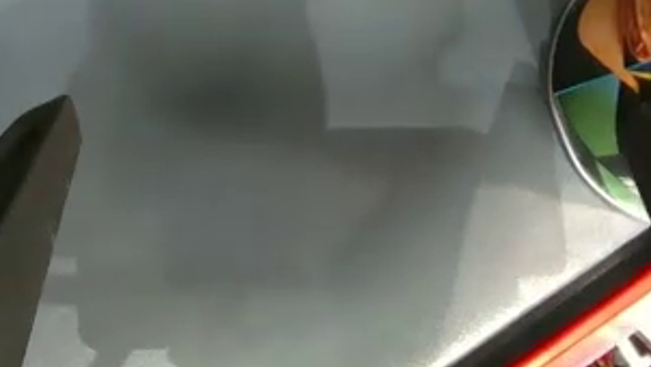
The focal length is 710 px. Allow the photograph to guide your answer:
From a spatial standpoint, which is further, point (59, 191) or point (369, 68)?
point (369, 68)

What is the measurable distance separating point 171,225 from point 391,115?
0.186ft

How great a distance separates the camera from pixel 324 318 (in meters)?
0.161

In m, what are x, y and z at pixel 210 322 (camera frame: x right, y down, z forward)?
(-0.026, 0.031, 0.159)

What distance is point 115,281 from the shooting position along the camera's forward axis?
6.22 inches

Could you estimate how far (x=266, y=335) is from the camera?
16.0 cm

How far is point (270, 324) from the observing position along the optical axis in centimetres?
16.0

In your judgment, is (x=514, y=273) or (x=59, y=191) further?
(x=514, y=273)

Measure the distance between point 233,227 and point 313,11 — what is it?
54 mm

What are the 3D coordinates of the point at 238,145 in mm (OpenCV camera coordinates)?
(-20, -9, 162)

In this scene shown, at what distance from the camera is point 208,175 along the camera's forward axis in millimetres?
161

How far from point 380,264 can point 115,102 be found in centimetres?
7.1

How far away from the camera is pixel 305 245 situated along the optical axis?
0.162 meters

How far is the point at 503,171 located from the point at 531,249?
0.019 m

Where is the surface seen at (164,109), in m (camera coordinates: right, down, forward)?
(-0.037, -0.017, 0.161)

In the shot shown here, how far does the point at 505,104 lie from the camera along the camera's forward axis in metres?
0.167

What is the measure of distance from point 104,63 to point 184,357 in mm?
69

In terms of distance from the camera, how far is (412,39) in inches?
6.54

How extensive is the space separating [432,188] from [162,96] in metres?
0.066

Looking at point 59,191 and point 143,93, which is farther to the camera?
point 143,93

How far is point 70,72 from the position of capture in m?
0.160
